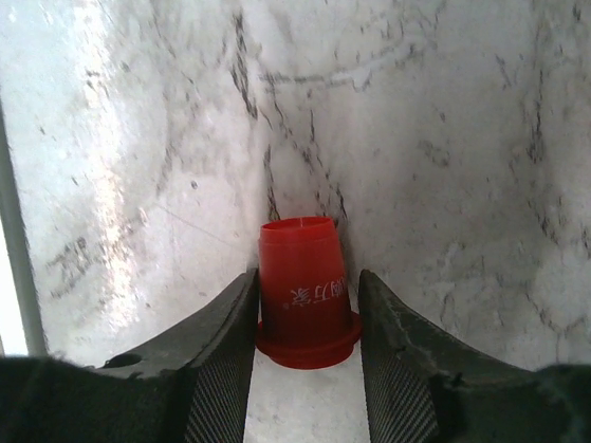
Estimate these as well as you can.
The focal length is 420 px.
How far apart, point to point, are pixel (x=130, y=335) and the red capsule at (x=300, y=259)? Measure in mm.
77 mm
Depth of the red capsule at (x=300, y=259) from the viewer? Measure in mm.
126 mm
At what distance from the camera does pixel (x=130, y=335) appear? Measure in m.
0.156 m
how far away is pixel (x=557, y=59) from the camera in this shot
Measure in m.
0.135 m
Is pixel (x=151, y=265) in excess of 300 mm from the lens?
No
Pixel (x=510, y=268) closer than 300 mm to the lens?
Yes
